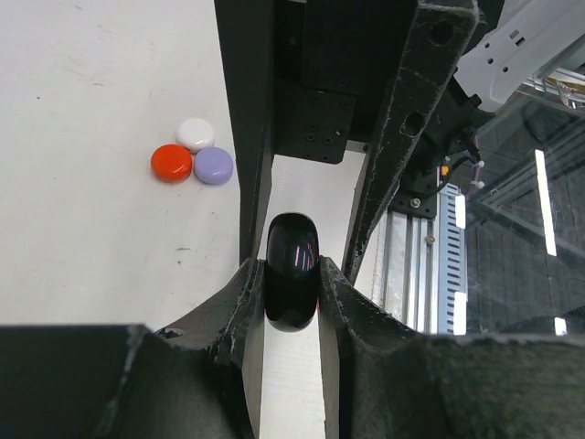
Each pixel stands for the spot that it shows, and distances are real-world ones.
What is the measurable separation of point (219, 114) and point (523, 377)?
51.0cm

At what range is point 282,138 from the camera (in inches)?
7.67

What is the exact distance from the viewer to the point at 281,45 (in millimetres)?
150

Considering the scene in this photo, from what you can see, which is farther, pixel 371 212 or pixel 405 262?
pixel 405 262

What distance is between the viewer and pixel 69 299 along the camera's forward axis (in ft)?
1.207

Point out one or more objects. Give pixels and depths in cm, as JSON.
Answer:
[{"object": "lavender earbud", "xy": [214, 165], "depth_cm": 44.2}, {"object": "red earbud", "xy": [171, 163], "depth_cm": 43.2}, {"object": "white earbud", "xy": [196, 133], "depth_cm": 45.5}]

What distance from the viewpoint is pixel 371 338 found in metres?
0.070

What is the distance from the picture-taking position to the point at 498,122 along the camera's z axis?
614 mm

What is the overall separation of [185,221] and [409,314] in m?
0.295

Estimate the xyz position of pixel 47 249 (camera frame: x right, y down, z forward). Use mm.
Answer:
(-266, 28, 383)

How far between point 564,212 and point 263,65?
61.4 centimetres

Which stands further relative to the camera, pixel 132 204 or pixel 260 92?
pixel 132 204

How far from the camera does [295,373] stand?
0.385 metres

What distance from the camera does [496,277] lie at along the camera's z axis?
19.18 inches

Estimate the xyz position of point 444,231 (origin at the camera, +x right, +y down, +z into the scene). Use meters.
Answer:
(0.212, 0.012, 0.499)

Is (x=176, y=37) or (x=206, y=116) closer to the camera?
(x=206, y=116)

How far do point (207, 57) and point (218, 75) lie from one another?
0.038m

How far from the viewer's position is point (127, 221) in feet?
1.354
